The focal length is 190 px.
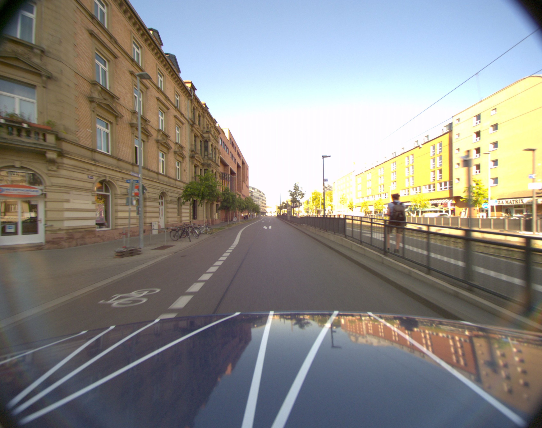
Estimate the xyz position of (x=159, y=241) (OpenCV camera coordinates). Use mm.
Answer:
(-7407, 1658, 12509)

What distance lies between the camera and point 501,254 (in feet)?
24.7

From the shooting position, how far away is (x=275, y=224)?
28.5 metres

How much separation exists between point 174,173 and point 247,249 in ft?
47.9

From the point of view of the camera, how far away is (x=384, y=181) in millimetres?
59045

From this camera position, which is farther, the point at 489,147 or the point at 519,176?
the point at 489,147

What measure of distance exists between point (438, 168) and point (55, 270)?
5482 cm

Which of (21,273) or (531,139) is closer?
(21,273)

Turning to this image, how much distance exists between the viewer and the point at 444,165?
38.2 metres

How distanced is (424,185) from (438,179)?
3993mm

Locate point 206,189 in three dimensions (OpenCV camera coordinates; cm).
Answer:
(-648, -266, 1870)

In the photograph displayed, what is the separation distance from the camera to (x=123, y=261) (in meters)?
7.29

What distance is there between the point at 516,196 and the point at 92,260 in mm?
45477

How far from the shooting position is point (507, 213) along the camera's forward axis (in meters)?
28.6

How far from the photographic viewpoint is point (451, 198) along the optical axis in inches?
1470

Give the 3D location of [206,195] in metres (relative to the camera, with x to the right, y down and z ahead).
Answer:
(-6.35, -1.99, 18.35)

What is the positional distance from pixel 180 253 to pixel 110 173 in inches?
303

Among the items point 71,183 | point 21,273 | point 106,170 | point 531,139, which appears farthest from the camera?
point 531,139

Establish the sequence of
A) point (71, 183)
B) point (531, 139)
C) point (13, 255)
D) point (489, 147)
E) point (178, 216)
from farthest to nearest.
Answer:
1. point (489, 147)
2. point (531, 139)
3. point (178, 216)
4. point (71, 183)
5. point (13, 255)

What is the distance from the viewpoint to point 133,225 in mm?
13594

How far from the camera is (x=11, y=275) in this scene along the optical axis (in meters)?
5.72

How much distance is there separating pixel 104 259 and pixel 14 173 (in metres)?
5.75

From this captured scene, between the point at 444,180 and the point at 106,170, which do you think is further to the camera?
the point at 444,180
